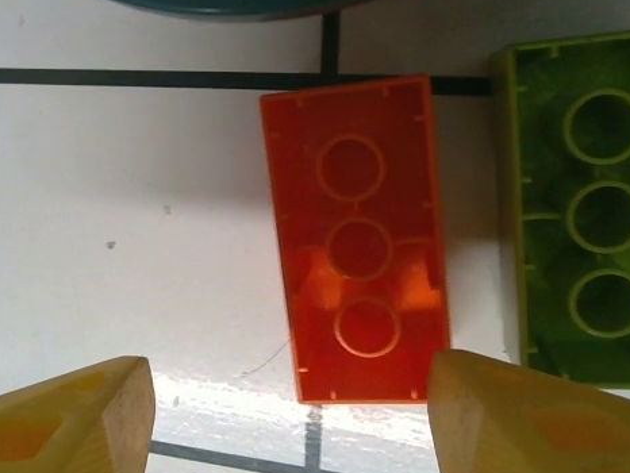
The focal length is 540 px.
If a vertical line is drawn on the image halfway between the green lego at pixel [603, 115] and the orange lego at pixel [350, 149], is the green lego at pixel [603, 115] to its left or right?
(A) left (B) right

(B)

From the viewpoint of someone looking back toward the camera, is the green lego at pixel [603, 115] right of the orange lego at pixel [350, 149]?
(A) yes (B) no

(B)

